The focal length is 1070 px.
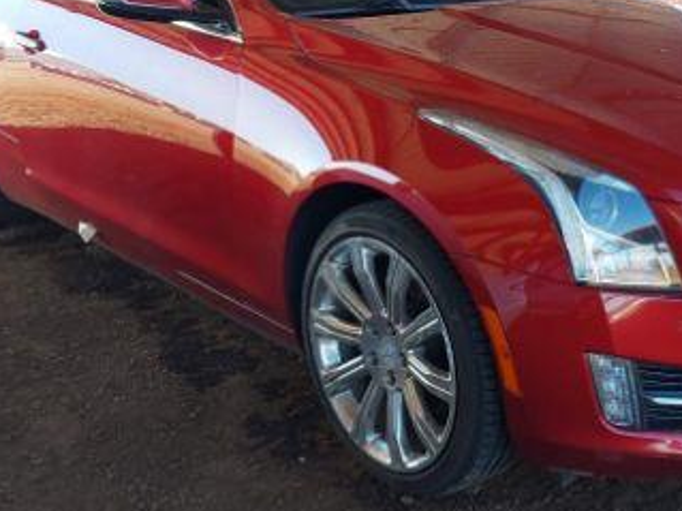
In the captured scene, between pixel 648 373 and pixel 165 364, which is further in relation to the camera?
pixel 165 364

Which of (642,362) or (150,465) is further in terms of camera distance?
(150,465)

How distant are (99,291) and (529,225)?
2457 mm

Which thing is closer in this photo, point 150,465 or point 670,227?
point 670,227

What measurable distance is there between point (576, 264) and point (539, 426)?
393mm

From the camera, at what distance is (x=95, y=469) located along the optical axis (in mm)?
3044

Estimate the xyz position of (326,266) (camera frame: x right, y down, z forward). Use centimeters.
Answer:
(-4, 3, 280)

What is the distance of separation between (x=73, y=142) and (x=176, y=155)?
735 mm

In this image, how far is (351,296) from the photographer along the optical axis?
2768 millimetres

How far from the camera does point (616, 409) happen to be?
2.25m

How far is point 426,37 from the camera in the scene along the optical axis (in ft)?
9.43

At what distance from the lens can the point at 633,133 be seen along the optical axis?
7.50ft

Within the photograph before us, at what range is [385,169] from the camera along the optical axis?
8.31 feet

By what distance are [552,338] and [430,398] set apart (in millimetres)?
505

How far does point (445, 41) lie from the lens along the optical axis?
2833 mm

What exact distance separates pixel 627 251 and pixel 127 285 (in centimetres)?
260

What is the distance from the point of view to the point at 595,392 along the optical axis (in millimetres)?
2247

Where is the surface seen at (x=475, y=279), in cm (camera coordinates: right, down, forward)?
(30, 5, 235)

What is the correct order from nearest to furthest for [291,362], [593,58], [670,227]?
[670,227], [593,58], [291,362]

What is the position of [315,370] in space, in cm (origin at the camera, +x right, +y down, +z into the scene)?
(-7, 31, 296)

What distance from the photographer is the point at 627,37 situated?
295 cm

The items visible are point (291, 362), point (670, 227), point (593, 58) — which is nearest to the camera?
point (670, 227)

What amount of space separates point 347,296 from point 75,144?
1503mm
